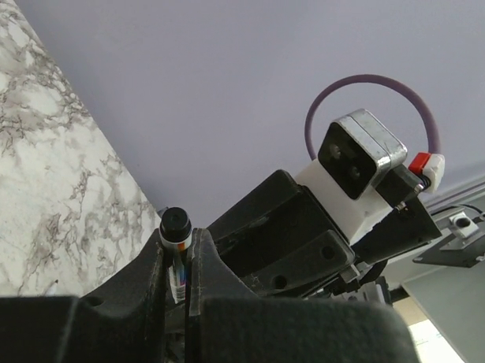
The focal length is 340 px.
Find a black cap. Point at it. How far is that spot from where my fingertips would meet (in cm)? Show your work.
Where the fingertips would meet: pixel (180, 235), depth ≈ 14.9 cm
Black cap: pixel (176, 224), depth ≈ 11.4 cm
Ahead = object depth − fingertip depth = 11.4 − 14.9 = -3.5 cm
Right of the fingertips ≈ 0.0 cm
Down from the fingertips ≈ -0.8 cm
Distance = √(ahead² + right² + down²) = √((-3.5)² + 0.0² + (-0.8)²) = 3.6 cm
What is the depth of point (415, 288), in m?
2.742
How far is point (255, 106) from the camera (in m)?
0.703
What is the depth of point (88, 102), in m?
0.687
